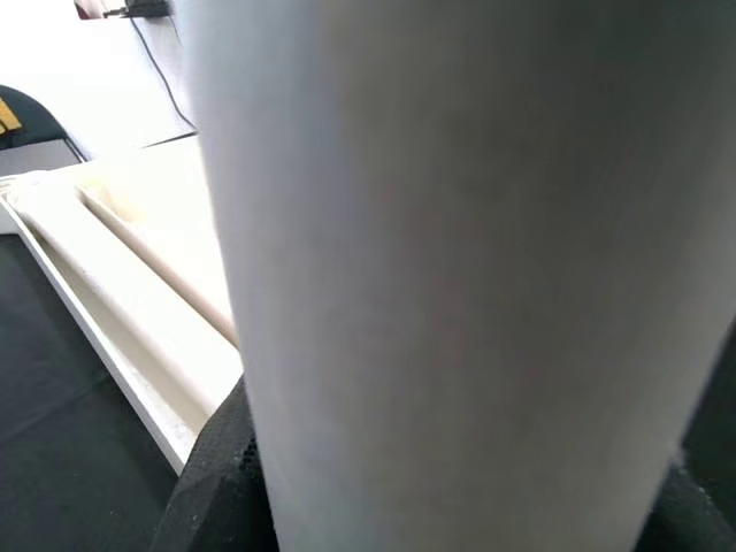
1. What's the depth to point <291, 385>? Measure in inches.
It's about 2 in away.
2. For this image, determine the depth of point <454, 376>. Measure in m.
That's 0.05 m.
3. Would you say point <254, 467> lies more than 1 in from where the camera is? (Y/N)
Y.
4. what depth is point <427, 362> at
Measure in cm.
Maybe 5 cm.
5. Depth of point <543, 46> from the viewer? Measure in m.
Roughly 0.04 m.
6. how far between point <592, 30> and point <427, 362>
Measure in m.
approx 0.03 m
